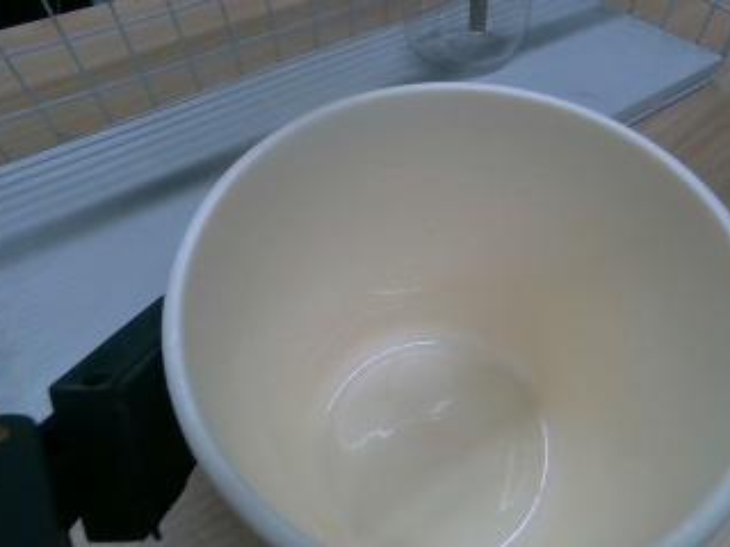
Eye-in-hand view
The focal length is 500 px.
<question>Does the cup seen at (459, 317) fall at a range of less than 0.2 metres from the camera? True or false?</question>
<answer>true</answer>
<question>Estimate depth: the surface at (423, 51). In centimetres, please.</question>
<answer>27.9 centimetres</answer>
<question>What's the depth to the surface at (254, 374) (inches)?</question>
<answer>3.6 inches</answer>
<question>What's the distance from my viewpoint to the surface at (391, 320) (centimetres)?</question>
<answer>13.5 centimetres</answer>
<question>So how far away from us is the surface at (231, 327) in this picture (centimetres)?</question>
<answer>8.5 centimetres</answer>
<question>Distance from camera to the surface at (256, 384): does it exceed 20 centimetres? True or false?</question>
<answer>false</answer>
